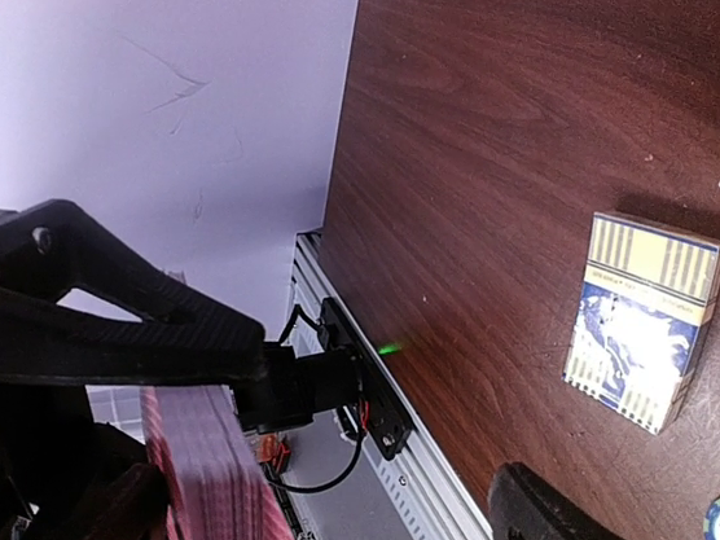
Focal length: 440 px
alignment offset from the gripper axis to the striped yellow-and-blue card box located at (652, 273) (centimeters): right by 14.0 / up by 2.0
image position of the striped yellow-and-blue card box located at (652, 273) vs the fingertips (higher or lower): higher
